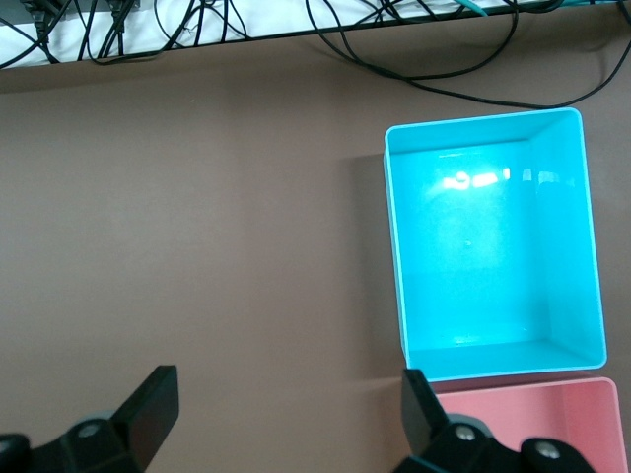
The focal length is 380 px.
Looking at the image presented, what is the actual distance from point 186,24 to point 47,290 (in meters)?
0.476

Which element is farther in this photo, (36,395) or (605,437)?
(36,395)

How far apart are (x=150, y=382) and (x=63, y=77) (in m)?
0.666

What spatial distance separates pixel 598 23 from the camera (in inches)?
22.19

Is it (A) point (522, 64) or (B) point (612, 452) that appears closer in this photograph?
(B) point (612, 452)

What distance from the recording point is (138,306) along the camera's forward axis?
0.592 m

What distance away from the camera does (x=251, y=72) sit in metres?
0.591

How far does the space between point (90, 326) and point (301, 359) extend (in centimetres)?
33.6

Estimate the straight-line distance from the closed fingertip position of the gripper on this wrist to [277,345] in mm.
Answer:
431

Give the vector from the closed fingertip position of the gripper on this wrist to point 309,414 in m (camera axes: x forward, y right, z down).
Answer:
(0.409, -0.003, 0.206)

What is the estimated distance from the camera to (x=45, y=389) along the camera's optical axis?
59.6 cm

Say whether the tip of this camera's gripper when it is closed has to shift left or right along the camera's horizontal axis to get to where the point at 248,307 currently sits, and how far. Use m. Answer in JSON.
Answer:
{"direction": "left", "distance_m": 0.095}

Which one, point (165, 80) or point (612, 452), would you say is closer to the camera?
point (612, 452)

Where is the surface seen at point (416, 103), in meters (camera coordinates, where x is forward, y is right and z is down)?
(0.576, 0.149, -0.203)

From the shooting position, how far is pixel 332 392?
572 mm

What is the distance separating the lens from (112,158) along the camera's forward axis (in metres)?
0.600

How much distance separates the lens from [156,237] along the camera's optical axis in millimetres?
593

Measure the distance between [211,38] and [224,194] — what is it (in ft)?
0.810

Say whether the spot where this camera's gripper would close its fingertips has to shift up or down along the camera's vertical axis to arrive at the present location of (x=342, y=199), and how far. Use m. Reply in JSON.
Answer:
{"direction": "up", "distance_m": 0.118}

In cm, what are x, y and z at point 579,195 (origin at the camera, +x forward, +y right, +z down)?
(47.5, 32.8, -5.3)

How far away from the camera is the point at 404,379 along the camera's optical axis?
0.141 metres

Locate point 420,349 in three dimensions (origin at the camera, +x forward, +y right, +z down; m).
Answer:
(0.569, 0.153, 0.166)

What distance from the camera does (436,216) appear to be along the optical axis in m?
0.571

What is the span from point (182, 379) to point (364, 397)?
0.914 feet

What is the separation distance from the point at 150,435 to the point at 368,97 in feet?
1.806
